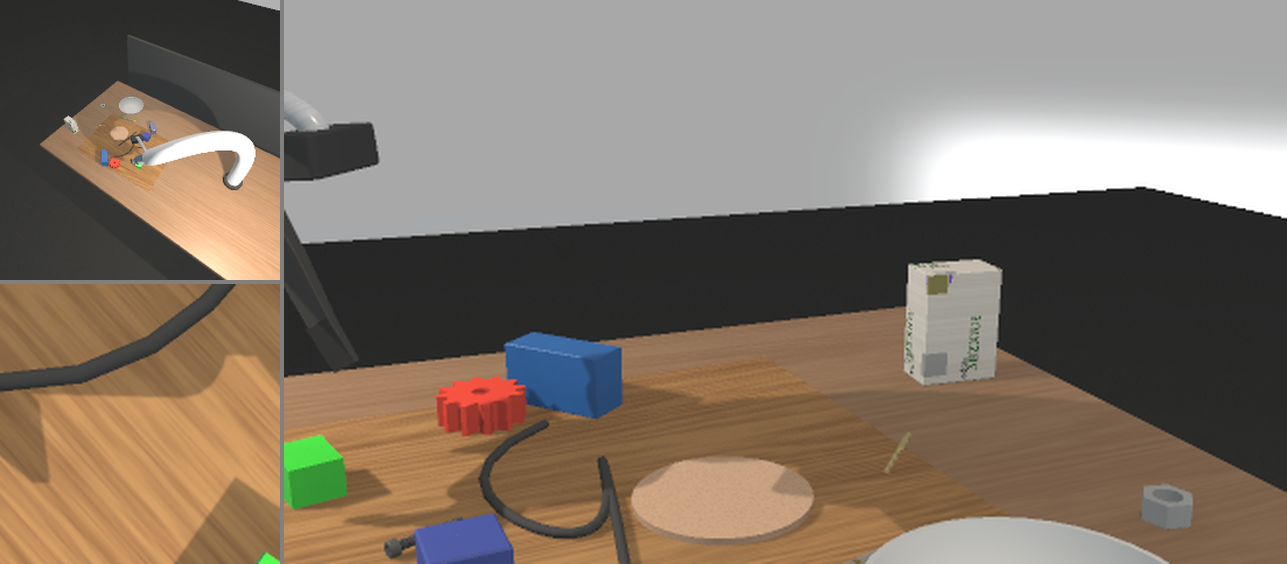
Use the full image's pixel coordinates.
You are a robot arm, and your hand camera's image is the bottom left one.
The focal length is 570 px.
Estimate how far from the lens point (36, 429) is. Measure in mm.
Around 193 mm.
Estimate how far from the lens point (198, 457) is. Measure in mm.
Around 182 mm.
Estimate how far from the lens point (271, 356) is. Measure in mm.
Around 185 mm.
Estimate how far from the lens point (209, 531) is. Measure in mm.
Around 176 mm.
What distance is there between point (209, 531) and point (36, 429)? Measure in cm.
It comes to 6.5 cm.
